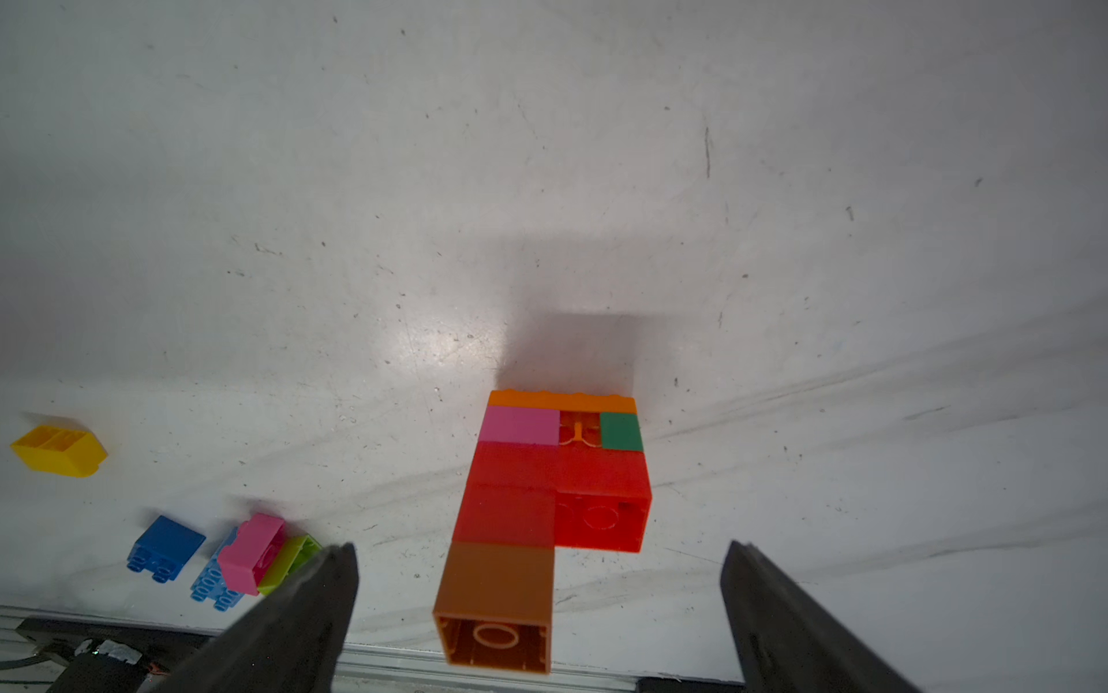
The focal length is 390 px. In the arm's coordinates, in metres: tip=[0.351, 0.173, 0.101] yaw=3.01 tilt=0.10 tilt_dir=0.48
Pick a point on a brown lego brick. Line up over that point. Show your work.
Brown lego brick: pixel (494, 604)
Spot straight below the gripper: (559, 364)
Error right in the picture ≈ -0.013 m
Error up in the picture ≈ -0.023 m
Picture right, in the arm's axes = (cos(yaw), sin(yaw)) = (cos(3.01), sin(3.01)) = (-0.991, 0.131)
Picture up, in the arm's axes = (-sin(yaw), cos(yaw)) = (-0.131, -0.991)
Move = error right * picture right + error up * picture up = -0.013 * (-0.991, 0.131) + (-0.023) * (-0.131, -0.991) = (0.016, 0.021) m
New position = tip + move = (0.351, 0.173) + (0.016, 0.021) = (0.367, 0.194) m
Length of the move = sqrt(0.016^2 + 0.021^2) = 0.026 m
Lined up before the move (within 0.02 m)? 0.026 >= 0.02, so no
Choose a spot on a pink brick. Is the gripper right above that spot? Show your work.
Pink brick: pixel (513, 424)
Spot straight below the gripper: (559, 364)
Error right in the picture ≈ -0.017 m
Error up in the picture ≈ -0.013 m
Picture right, in the arm's axes = (cos(yaw), sin(yaw)) = (cos(3.01), sin(3.01)) = (-0.991, 0.131)
Picture up, in the arm's axes = (-sin(yaw), cos(yaw)) = (-0.131, -0.991)
Move = error right * picture right + error up * picture up = -0.017 * (-0.991, 0.131) + (-0.013) * (-0.131, -0.991) = (0.019, 0.011) m
New position = tip + move = (0.351, 0.173) + (0.019, 0.011) = (0.370, 0.184) m
Length of the move = sqrt(0.019^2 + 0.011^2) = 0.022 m
Lined up (within 0.02 m)? 0.022 >= 0.02, so no
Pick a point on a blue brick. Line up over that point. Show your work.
Blue brick: pixel (167, 544)
Spot straight below the gripper: (559, 364)
Error right in the picture ≈ -0.255 m
Error up in the picture ≈ -0.144 m
Picture right, in the arm's axes = (cos(yaw), sin(yaw)) = (cos(3.01), sin(3.01)) = (-0.991, 0.131)
Picture up, in the arm's axes = (-sin(yaw), cos(yaw)) = (-0.131, -0.991)
Move = error right * picture right + error up * picture up = -0.255 * (-0.991, 0.131) + (-0.144) * (-0.131, -0.991) = (0.272, 0.109) m
New position = tip + move = (0.351, 0.173) + (0.272, 0.109) = (0.623, 0.282) m
Length of the move = sqrt(0.272^2 + 0.109^2) = 0.293 m
Lined up before the move (within 0.02 m)? 0.293 >= 0.02, so no
